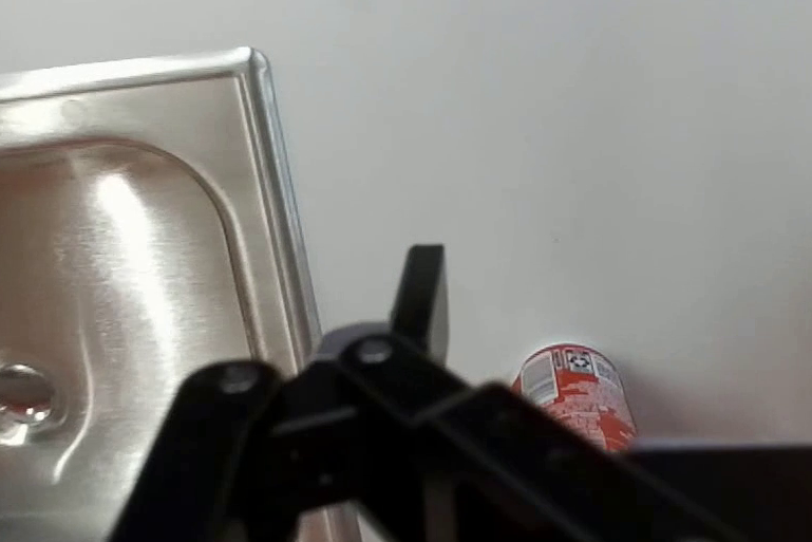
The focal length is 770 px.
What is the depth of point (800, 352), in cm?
38.4
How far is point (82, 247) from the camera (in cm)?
45.6
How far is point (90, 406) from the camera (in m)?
0.49
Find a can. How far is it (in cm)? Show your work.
Pixel: (569, 384)
Edges: (531, 356), (634, 422)
Span in the image = sqrt((634 - 531)**2 + (422 - 356)**2) = 122 px
Physical span ~ 6.0 cm
Depth = focal length * physical span / span in the image = 770 * 6.0 / 122 = 37.9 cm
